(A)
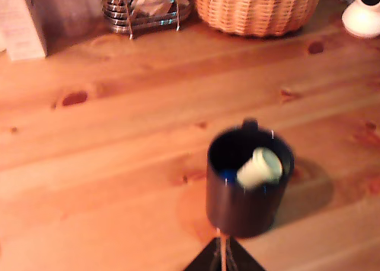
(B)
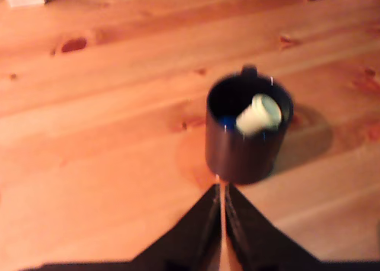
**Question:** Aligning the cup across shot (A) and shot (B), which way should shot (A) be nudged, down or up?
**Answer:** up

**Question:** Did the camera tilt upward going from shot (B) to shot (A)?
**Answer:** yes

